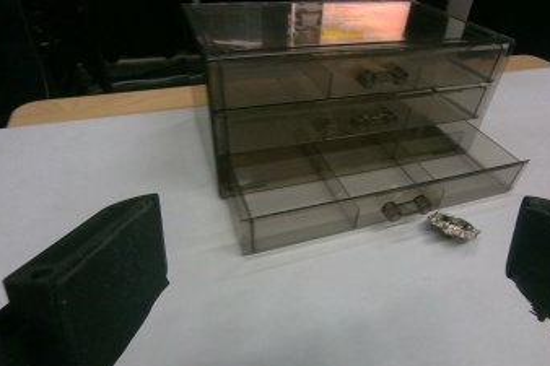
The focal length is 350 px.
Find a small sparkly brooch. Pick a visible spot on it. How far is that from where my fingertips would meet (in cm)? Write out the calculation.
Where the fingertips would meet: pixel (332, 218), depth ≈ 11.4 cm
Small sparkly brooch: pixel (453, 226), depth ≈ 24.3 cm
Forward = object depth - fingertip depth = 24.3 - 11.4 = 12.9 cm
Right of the fingertips ≈ 9.4 cm
Down from the fingertips ≈ 1.4 cm
Distance = √(forward² + right² + down²) = √(12.9² + 9.4² + 1.4²) = 16.0 cm
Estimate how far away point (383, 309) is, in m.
0.206
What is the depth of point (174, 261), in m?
0.222
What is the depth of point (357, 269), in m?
0.227
